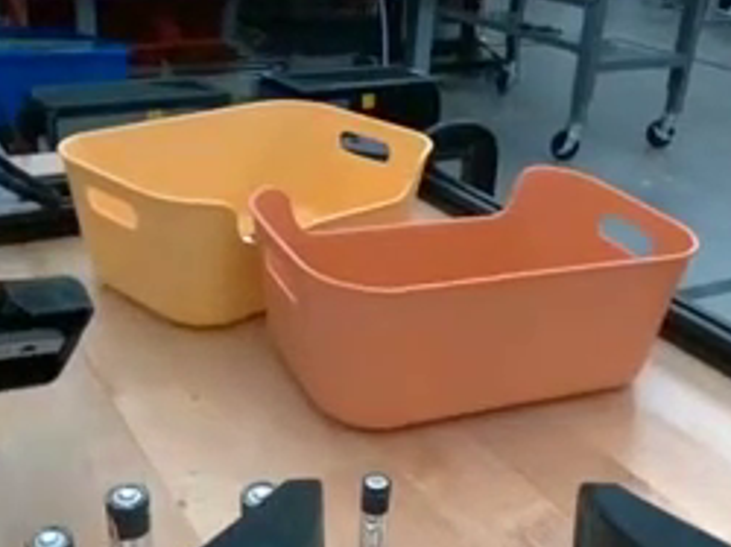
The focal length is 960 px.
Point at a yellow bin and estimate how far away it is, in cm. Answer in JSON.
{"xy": [194, 238], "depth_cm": 48.0}
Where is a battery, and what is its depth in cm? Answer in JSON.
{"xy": [51, 545], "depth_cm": 28.4}
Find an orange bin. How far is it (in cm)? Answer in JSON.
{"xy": [466, 314], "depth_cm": 41.9}
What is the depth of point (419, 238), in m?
0.534
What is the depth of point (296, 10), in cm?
320.3
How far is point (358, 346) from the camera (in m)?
0.416
